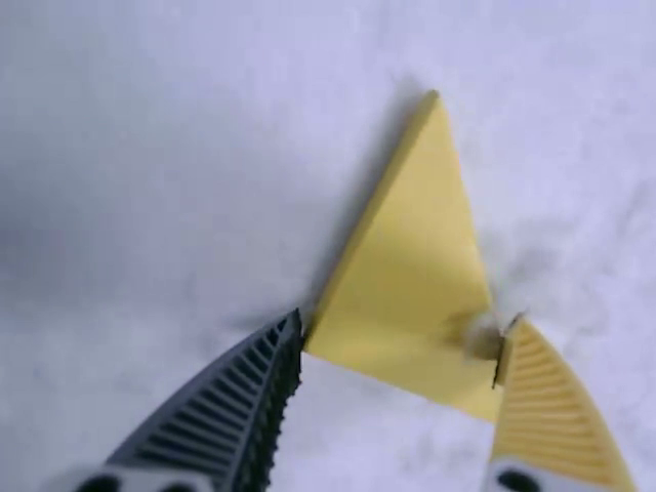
1. Camera distance of the spot at (x=55, y=261)? Use a full sentence.
In this image, the depth of the spot at (x=55, y=261) is roughly 4.6 inches.
2. Guess how far the spot at (x=487, y=177) is from the lens. Use a full sentence.
The spot at (x=487, y=177) lies at roughly 4.3 inches from the camera.
3. How much distance separates the camera from the spot at (x=478, y=446)? Use a full sentence.
The camera depth at the spot at (x=478, y=446) is 5.6 inches.
4. What's the z-distance of the spot at (x=538, y=160) from the camera? Use a full sentence.
The spot at (x=538, y=160) lies at roughly 4.2 inches from the camera.
